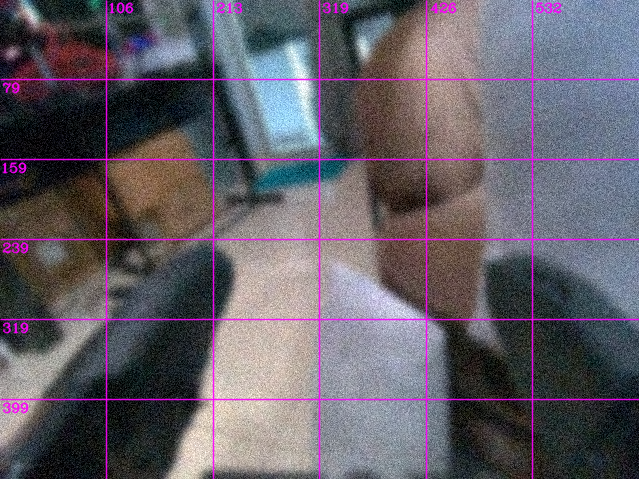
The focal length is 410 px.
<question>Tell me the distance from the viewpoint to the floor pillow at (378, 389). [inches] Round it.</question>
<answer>In camera coordinates, the floor pillow at (378, 389) has a depth of 19 in.</answer>
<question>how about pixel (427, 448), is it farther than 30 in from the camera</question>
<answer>no</answer>
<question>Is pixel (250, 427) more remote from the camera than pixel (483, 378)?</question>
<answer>yes</answer>
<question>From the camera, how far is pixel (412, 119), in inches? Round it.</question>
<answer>In this image, the depth of pixel (412, 119) is roughly 25 in.</answer>
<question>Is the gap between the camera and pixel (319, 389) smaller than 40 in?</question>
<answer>yes</answer>
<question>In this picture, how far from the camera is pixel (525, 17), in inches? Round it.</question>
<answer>From where the picture was taken, pixel (525, 17) is about 11 in away.</answer>
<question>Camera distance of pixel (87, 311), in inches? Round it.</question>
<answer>Pixel (87, 311) is at a depth of 57 in.</answer>
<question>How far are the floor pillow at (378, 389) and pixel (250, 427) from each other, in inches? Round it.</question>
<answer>The direct distance between the floor pillow at (378, 389) and pixel (250, 427) works out to 19 in.</answer>
